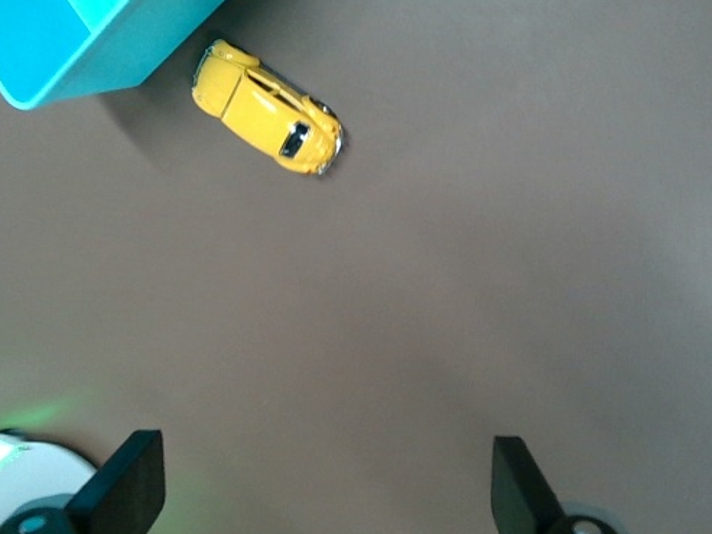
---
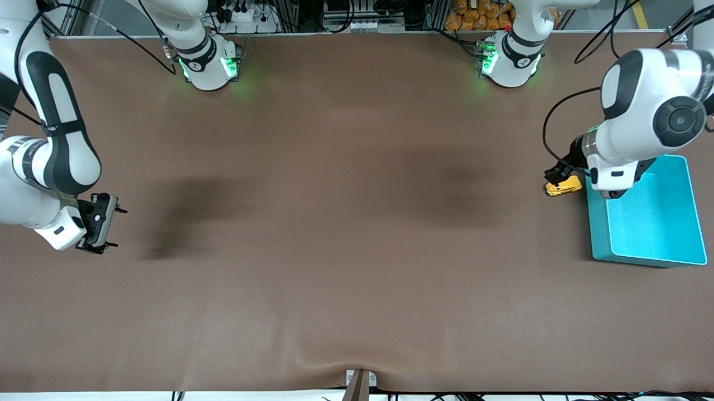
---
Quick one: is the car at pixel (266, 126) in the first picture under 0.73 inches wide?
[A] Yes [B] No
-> B
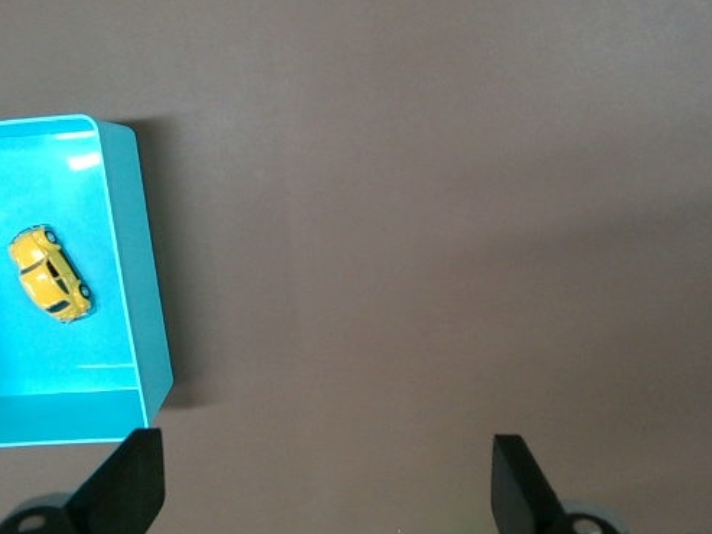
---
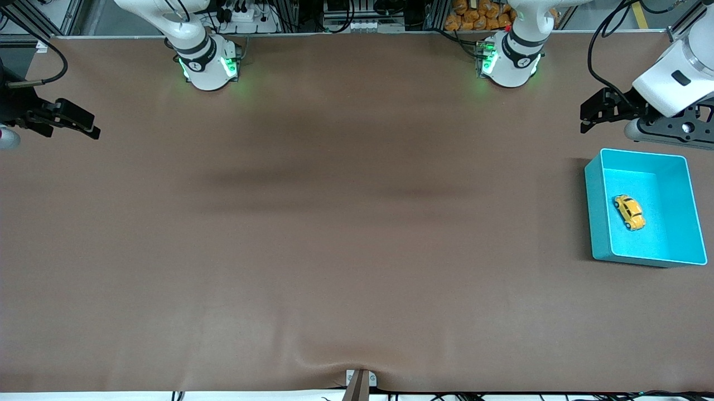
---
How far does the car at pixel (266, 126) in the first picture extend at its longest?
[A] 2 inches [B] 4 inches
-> B
